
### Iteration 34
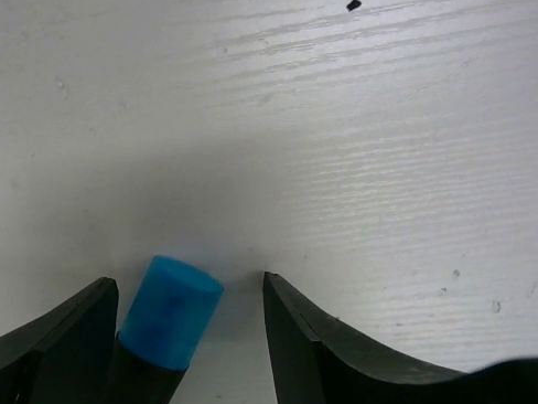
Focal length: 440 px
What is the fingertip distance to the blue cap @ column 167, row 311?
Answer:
about 0.012 meters

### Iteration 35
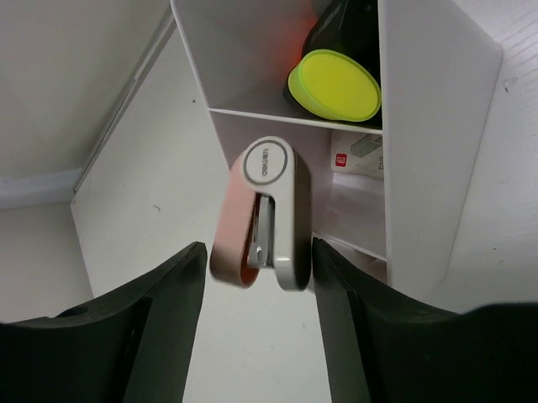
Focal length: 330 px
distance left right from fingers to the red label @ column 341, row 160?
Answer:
right: 0.053 meters
